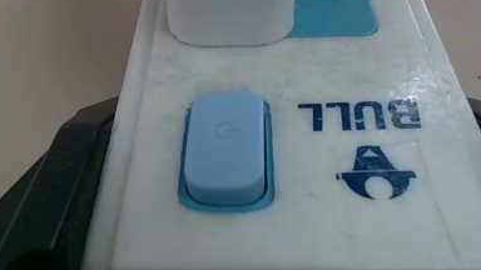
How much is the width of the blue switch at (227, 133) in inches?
0.5 inches
